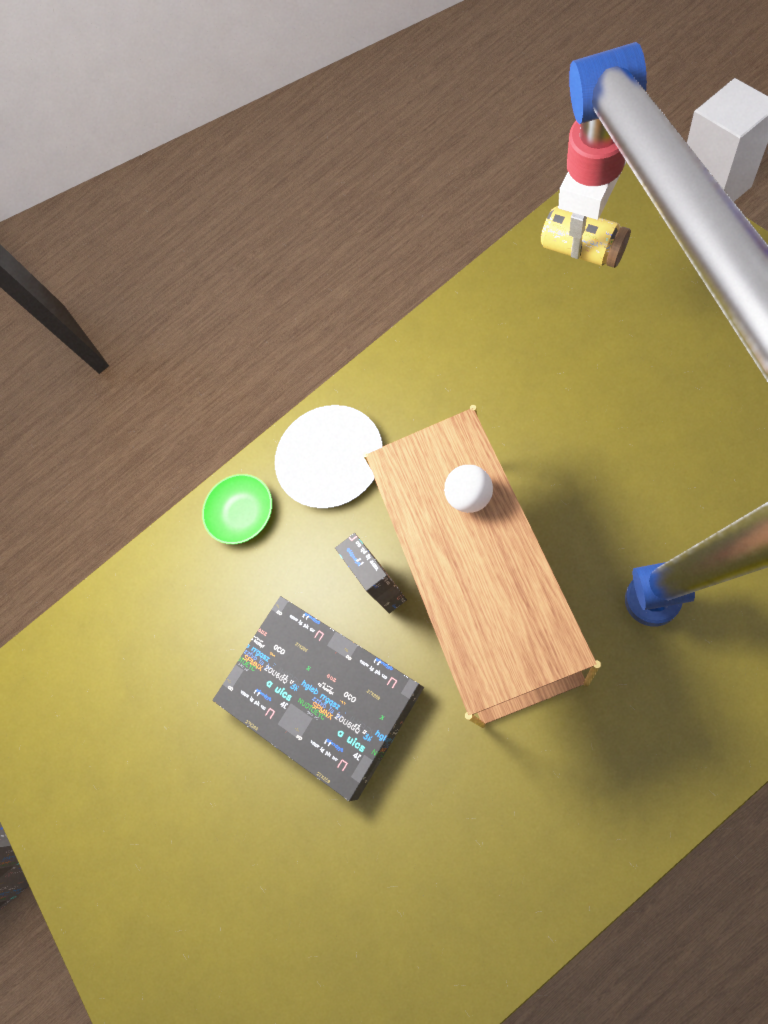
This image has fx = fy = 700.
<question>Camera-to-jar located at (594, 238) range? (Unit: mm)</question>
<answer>1012</answer>
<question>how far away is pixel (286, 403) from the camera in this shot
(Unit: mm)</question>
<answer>2436</answer>
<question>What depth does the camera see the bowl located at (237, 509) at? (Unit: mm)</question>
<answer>1336</answer>
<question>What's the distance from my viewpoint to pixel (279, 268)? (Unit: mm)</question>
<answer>2647</answer>
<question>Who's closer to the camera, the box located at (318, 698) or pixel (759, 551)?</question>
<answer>pixel (759, 551)</answer>
